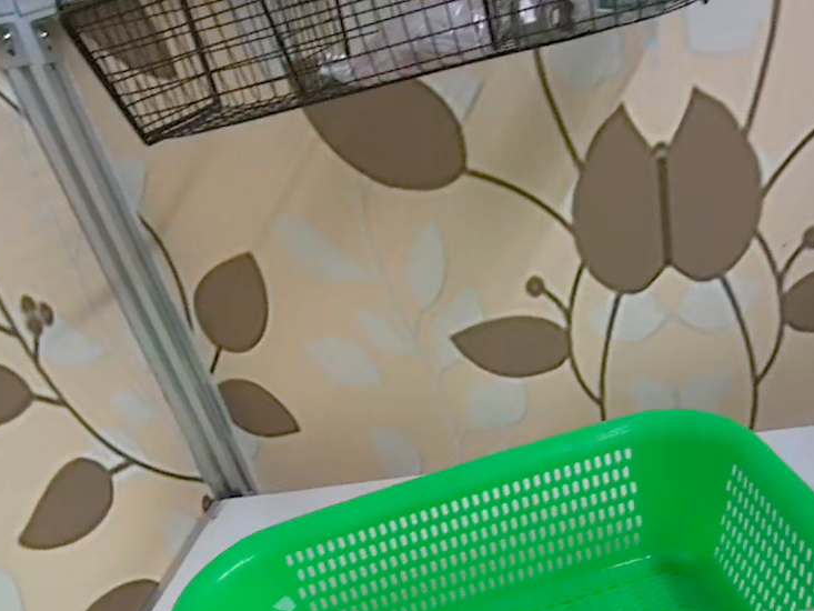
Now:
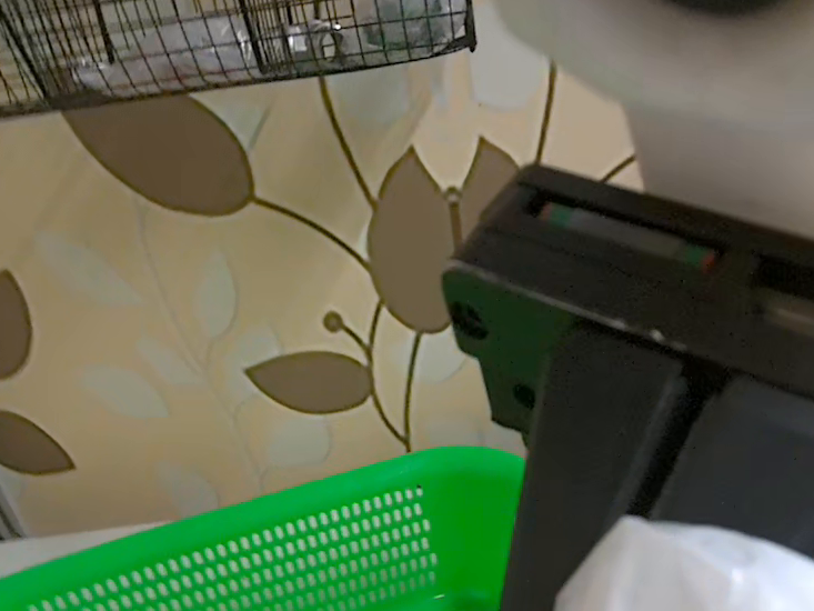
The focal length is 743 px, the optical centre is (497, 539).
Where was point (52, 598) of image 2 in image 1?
[305, 549]
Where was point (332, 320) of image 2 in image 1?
[534, 284]
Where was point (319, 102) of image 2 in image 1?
[532, 71]
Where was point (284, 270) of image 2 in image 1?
[491, 238]
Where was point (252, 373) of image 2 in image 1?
[457, 339]
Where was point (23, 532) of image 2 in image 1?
[257, 489]
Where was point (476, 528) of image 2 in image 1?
[685, 491]
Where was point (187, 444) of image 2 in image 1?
[396, 408]
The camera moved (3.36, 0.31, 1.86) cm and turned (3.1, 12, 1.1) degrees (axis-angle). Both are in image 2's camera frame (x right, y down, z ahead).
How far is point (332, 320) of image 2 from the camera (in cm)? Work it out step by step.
Match in image 1: (534, 284)
Lens distortion: small, but non-square pixels can throw off triangulation
Depth by eye ≈ 63.9 cm
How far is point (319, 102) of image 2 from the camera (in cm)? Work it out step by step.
Match in image 1: (532, 71)
Lens distortion: small, but non-square pixels can throw off triangulation
Depth by eye ≈ 54.8 cm
